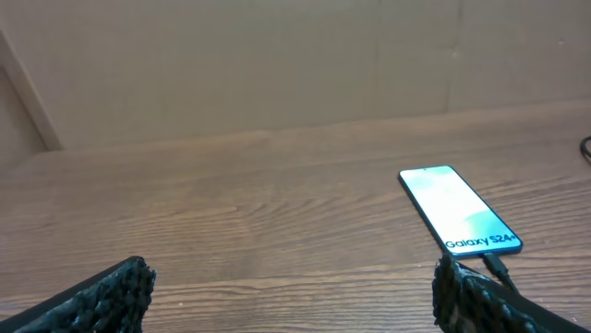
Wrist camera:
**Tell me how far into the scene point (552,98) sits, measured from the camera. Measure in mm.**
Point (552,98) sits about 608 mm away.

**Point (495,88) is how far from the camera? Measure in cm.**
Around 59.5 cm.

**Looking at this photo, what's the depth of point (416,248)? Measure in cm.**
Somewhere near 31.3 cm.

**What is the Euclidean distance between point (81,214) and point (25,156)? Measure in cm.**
approx 35.1 cm

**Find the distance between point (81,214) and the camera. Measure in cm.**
I'd estimate 43.2 cm.

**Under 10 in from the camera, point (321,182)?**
no

